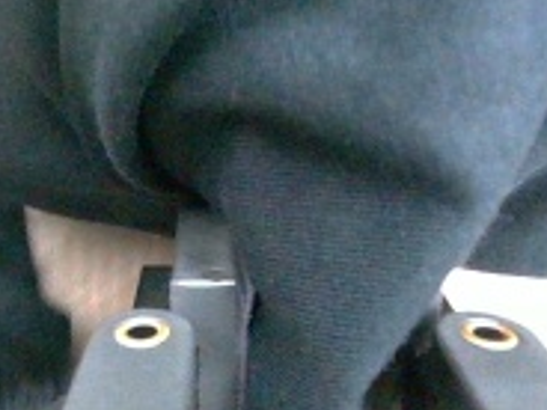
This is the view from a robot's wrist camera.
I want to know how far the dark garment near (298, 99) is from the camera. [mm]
approximately 70 millimeters
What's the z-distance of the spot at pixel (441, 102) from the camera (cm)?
approximately 6.9 centimeters
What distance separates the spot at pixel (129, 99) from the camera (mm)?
approximately 80 millimeters
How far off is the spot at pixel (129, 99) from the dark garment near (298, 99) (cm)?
approximately 2.3 centimeters
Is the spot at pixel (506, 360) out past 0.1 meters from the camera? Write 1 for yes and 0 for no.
0
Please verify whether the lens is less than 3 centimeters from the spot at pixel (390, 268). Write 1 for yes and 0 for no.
0
